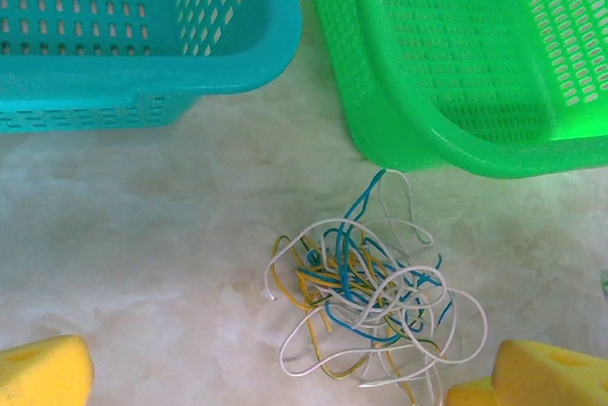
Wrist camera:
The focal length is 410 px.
Q1. Which side of centre, left or right, is the only one the part of the teal basket at x=80, y=43 is absent from?
A1. right

Q2. To move the green basket at x=479, y=66 farther from the middle of the picture, which way would it have to go, right or left?
A2. right

